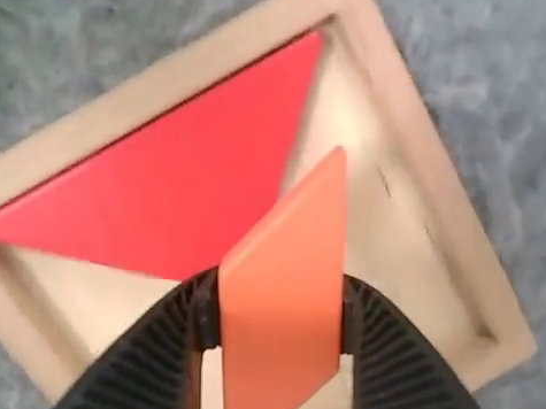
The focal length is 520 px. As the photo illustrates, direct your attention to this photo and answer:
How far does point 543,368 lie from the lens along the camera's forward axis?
0.168 meters

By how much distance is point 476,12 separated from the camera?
13.7cm

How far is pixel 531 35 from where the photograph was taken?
140 mm

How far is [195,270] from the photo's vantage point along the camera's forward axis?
14.2cm

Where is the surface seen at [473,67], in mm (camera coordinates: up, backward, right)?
(37, -140, 54)

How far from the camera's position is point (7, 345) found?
0.136m

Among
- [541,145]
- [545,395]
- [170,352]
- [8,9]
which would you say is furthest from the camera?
[545,395]

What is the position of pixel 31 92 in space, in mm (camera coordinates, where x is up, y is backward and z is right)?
(27, -130, -59)

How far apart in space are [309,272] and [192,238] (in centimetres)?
4.0

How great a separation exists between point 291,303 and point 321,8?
2.80 inches

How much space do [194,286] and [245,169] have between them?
0.114 ft

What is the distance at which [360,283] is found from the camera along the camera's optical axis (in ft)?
0.393

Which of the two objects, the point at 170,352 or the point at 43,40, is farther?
the point at 43,40

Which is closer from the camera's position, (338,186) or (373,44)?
(338,186)

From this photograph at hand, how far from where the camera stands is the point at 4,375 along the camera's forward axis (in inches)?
5.74

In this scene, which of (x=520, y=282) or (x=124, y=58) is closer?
(x=124, y=58)

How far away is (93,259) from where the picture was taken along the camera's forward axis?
5.40 inches

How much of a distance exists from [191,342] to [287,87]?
0.220 ft

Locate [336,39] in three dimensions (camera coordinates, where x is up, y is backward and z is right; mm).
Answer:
(42, -133, 16)

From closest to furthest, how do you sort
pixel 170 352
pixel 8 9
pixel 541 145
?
pixel 170 352 < pixel 8 9 < pixel 541 145

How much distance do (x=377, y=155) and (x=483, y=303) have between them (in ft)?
0.173

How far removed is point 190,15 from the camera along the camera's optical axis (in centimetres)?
12.9

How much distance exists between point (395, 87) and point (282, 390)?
0.081 m
